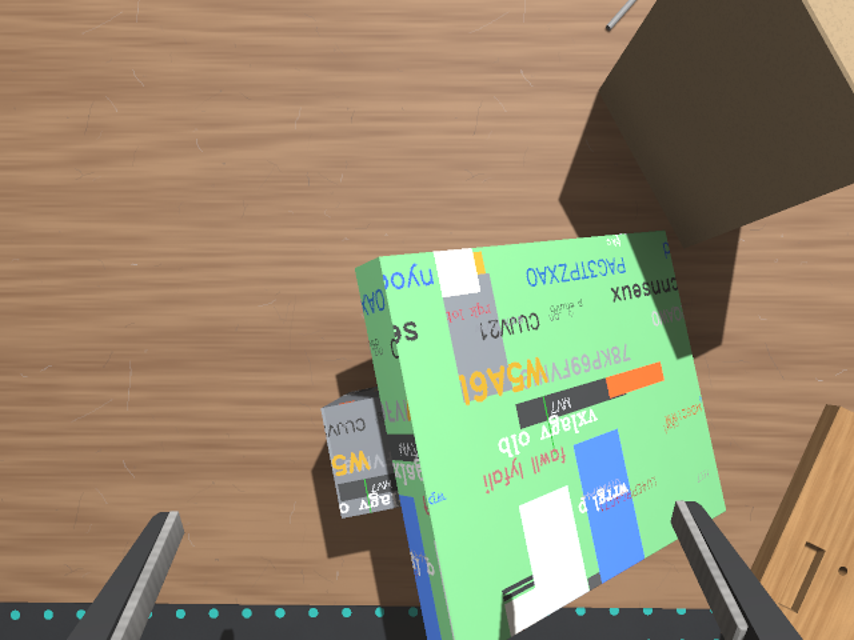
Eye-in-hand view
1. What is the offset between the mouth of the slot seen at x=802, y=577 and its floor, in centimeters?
0.6
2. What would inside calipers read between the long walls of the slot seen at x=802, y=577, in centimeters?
1.1
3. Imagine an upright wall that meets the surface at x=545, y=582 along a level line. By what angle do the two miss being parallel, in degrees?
55
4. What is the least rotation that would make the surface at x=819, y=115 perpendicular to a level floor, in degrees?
0
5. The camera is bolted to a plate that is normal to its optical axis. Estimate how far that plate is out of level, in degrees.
2
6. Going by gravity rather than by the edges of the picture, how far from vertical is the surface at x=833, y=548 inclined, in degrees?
90
